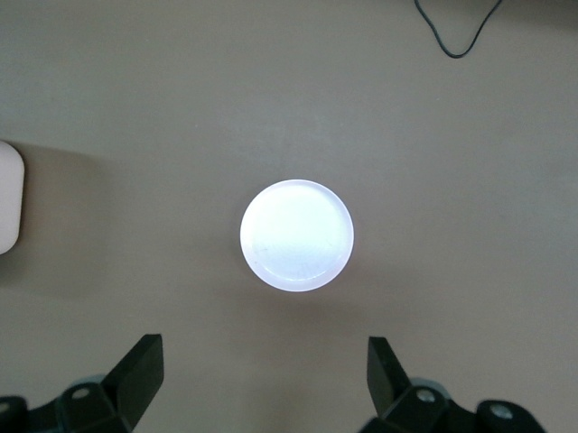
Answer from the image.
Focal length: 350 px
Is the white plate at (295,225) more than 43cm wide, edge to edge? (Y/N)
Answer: N
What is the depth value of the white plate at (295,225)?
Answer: 58.7cm
